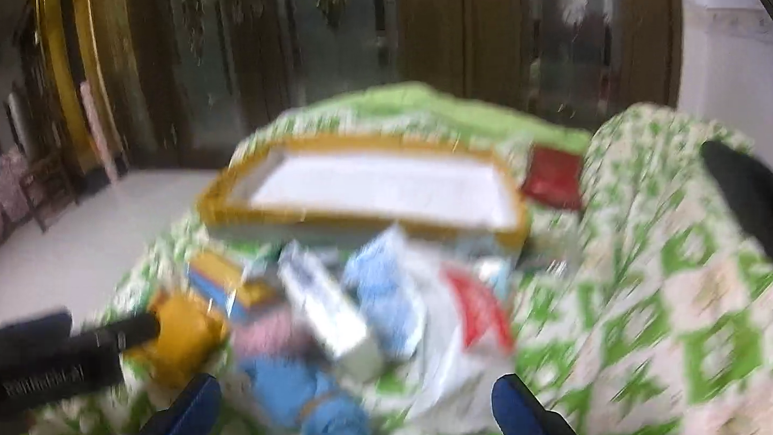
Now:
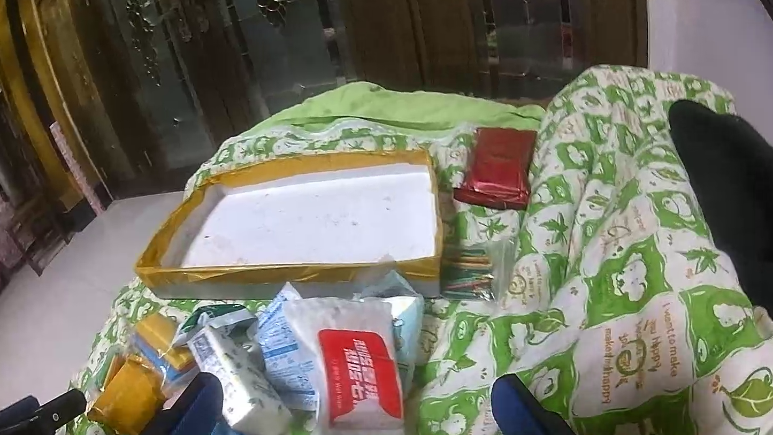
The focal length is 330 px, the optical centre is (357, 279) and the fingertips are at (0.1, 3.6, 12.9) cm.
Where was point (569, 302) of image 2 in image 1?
[643, 267]
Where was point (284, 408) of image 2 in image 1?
[380, 349]
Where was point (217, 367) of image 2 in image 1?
[320, 294]
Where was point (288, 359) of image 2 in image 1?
[385, 303]
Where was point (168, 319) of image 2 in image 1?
[226, 261]
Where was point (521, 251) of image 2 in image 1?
[590, 235]
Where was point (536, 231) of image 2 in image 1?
[600, 223]
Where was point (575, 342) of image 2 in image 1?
[660, 288]
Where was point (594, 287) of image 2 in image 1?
[663, 255]
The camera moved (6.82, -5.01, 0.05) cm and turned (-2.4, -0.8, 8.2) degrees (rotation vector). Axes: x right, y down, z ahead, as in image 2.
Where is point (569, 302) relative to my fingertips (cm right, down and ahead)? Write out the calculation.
In image 1: (643, 267)
Lens distortion: too large to triangulate
Depth ≈ 13.6 cm
Right of the camera ≈ 10.3 cm
Down from the camera ≈ 1.1 cm
From the fingertips = (right, down, depth) - fingertips = (10.3, 1.1, 13.6) - (0.1, 3.6, 12.9) = (10.2, -2.5, 0.7) cm
Would closing now pinch that exact spot? no
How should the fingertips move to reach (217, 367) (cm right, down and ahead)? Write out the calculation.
In image 1: (320, 294)
Lens distortion: too large to triangulate
Depth ≈ 18.1 cm
Right of the camera ≈ -8.4 cm
Down from the camera ≈ 5.3 cm
From the fingertips = (right, down, depth) - fingertips = (-8.4, 5.3, 18.1) - (0.1, 3.6, 12.9) = (-8.5, 1.7, 5.2) cm
Would closing now pinch that exact spot? no
